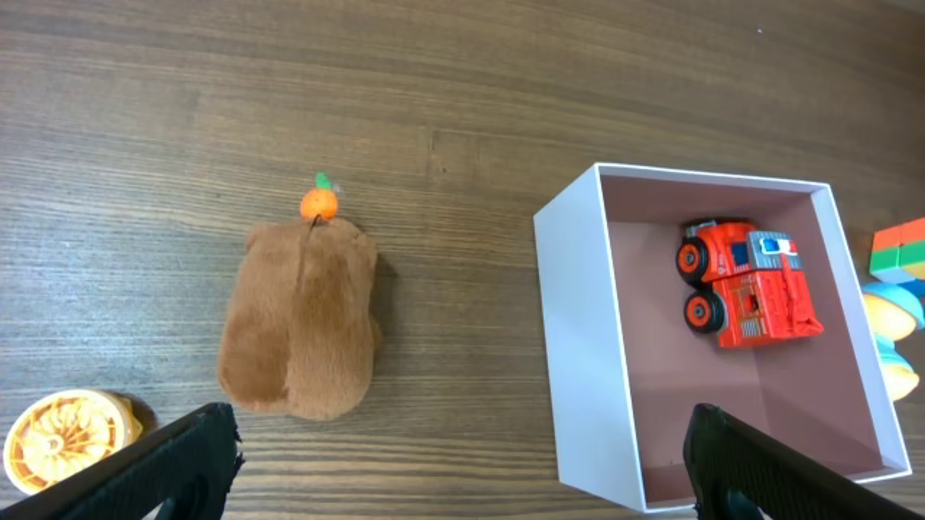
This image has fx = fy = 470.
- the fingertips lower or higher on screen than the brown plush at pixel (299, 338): lower
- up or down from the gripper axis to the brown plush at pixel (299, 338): down
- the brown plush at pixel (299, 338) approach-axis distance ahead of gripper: 0.10 meters
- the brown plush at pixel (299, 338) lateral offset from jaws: left by 0.07 meters
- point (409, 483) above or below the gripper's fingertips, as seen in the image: below
